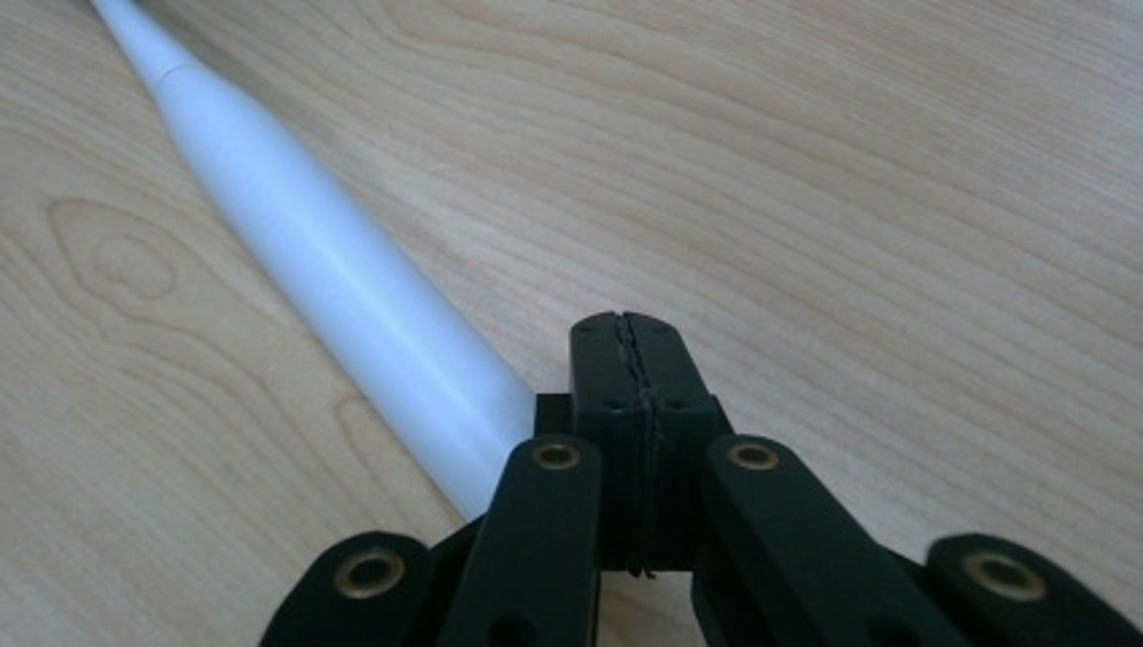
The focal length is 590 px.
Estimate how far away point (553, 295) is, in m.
0.138
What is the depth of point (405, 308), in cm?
12.6
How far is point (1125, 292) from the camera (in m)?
0.133
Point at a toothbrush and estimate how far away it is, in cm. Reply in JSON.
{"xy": [451, 397], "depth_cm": 9.6}
